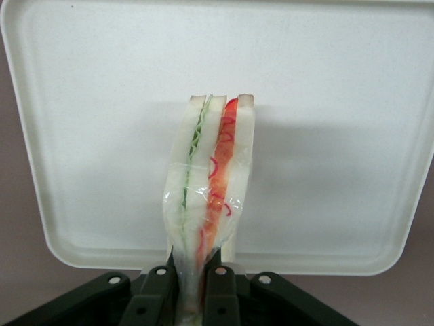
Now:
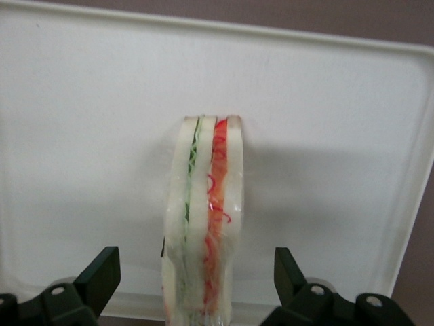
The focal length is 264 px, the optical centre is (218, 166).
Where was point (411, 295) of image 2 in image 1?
[424, 237]
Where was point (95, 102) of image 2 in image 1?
[129, 76]
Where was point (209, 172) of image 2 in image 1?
moved
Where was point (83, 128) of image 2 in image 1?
[120, 101]
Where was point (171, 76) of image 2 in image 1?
[198, 46]
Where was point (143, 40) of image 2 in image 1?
[170, 13]
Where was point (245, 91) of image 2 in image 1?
[268, 55]
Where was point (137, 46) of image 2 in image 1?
[165, 19]
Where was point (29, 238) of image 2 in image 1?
[78, 205]
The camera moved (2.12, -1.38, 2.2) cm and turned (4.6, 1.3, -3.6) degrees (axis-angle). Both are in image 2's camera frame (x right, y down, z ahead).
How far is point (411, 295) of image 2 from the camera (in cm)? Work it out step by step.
Match in image 1: (424, 237)
Lens distortion: small
With the camera's turn undone = (424, 237) rotated by (-4.6, -1.3, 3.6) degrees = (414, 272)
Shift in y = 272 - 295 = -23 px
Pixels from centre = 272 - 166 = 106 px
Depth = (focal length × move down - pixels from centre × move ahead) / shift = (264 × (-1.38) - 106 × 2.2) / (-23) = (-364.32 - 233.2) / (-23) = -597.52 / (-23) = 26.0 cm
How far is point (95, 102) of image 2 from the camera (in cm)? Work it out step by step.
Match in image 1: (129, 76)
Lens distortion: small
With the camera's turn undone = (129, 76) rotated by (-4.6, -1.3, 3.6) degrees = (130, 93)
Shift in x = 130 - 95 = 35 px
Pixels from centre = 130 - 218 = -88 px
Depth = (focal length × move right - pixels from centre × move ahead) / shift = (264 × 2.12 - (-88) × 2.2) / 35 = (559.68 - (-193.6)) / 35 = 753.28 / 35 = 21.5 cm
